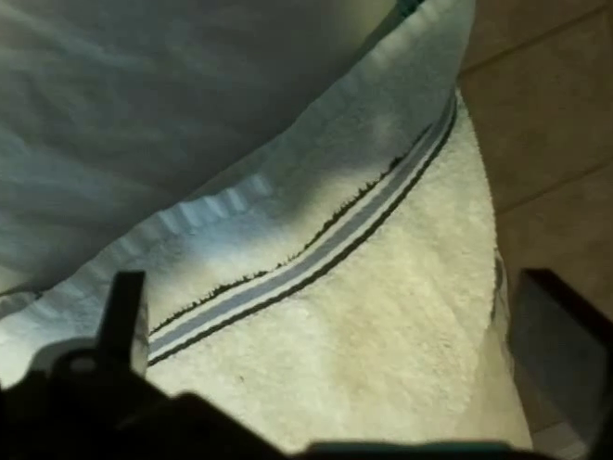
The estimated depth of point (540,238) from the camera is one hundred forty-six centimetres.
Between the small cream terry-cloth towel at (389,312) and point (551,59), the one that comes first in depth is the small cream terry-cloth towel at (389,312).
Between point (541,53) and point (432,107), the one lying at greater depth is point (541,53).
